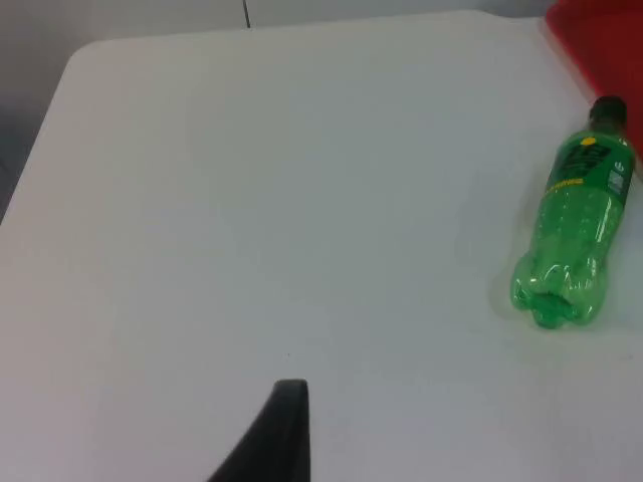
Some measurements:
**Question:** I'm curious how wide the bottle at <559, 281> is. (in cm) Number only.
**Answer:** 5.6

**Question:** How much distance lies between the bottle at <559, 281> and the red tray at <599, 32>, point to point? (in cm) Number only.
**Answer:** 38.9

